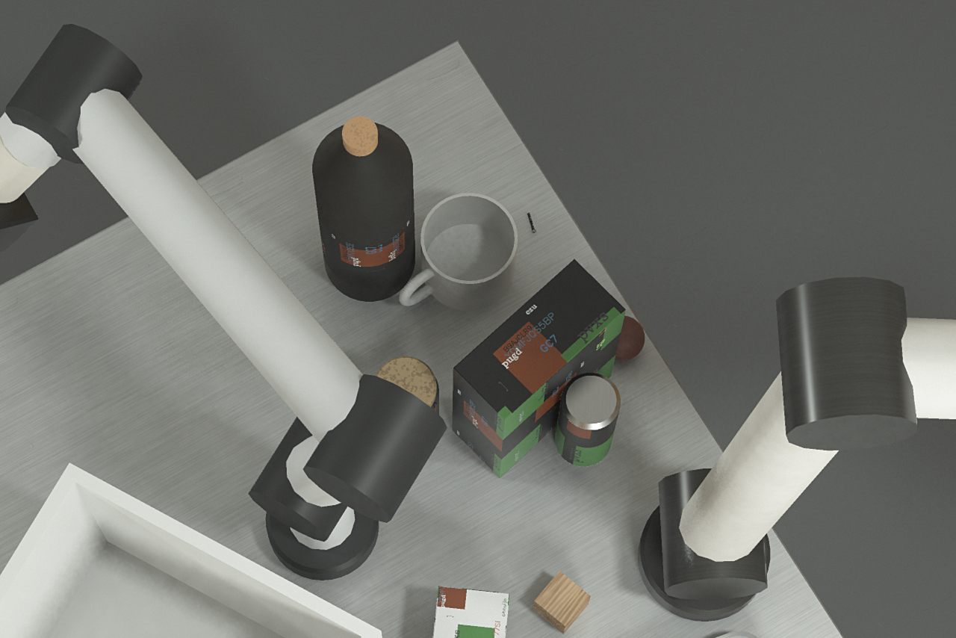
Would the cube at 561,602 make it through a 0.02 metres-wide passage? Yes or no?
No.
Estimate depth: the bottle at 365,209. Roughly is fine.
~2.1 metres.
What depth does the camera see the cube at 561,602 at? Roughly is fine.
~2.2 metres.
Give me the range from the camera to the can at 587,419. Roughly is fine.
~2.2 metres.
